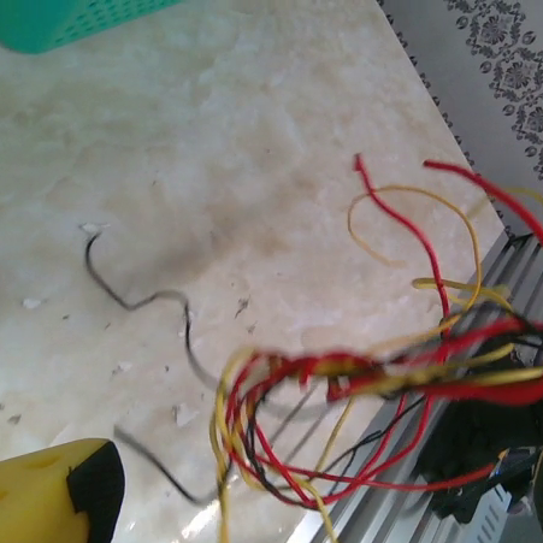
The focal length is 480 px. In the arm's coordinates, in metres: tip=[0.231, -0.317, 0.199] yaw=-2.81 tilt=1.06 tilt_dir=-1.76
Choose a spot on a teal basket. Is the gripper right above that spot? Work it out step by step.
Teal basket: at (31, 27)
Where the gripper would land: (70, 479)
Gap right in the image ≈ -0.070 m
Gap up in the image ≈ 0.208 m
Image right, in the arm's axes = (cos(yaw), sin(yaw)) = (cos(-2.81), sin(-2.81)) = (-0.946, -0.326)
Image up, in the arm's axes = (-sin(yaw), cos(yaw)) = (0.326, -0.946)
Move = gap right × image right + gap up × image up = -0.070 × (-0.946, -0.326) + 0.208 × (0.326, -0.946) = (0.134, -0.174) m
Goal = tip + move = (0.231, -0.317) + (0.134, -0.174) = (0.365, -0.491) m
Distance to move = √(0.134² + (-0.174)²) = 0.220 m
Lined up (within 0.02 m)? 0.220 ≥ 0.02, so no
